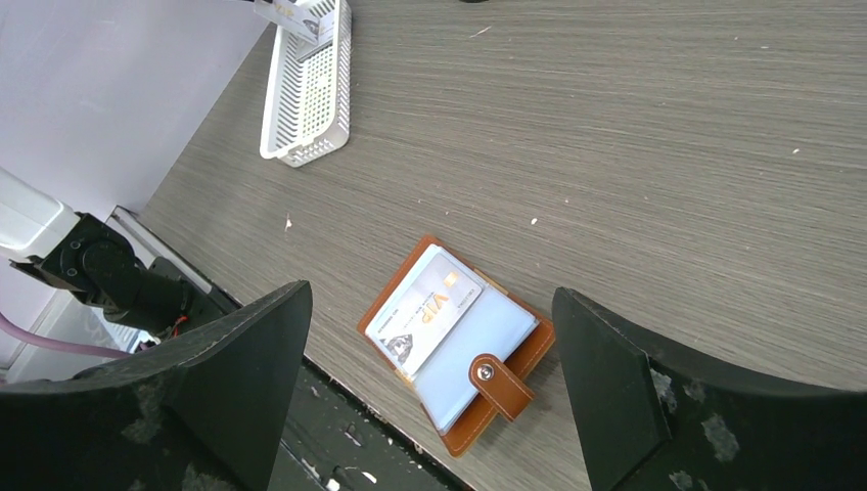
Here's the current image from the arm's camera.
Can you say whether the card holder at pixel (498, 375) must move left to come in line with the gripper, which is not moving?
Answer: yes
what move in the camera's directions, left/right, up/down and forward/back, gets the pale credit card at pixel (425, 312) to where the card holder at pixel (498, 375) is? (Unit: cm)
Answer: 4.5 cm to the right, 2.4 cm down, 8.9 cm back
